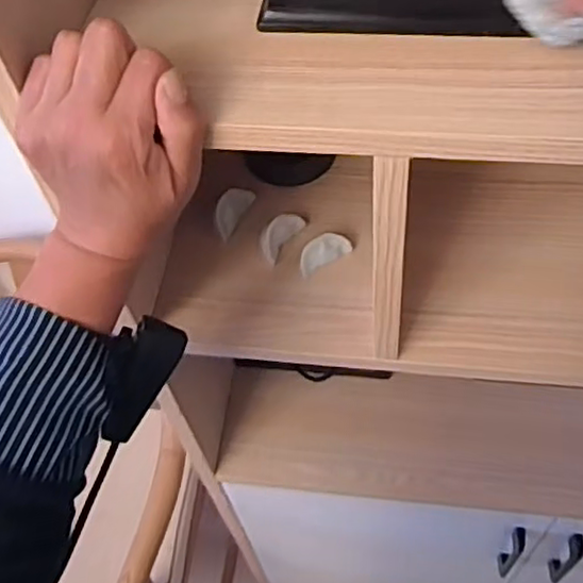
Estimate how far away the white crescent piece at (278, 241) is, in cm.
57.6
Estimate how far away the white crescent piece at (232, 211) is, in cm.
60.2
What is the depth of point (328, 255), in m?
0.557
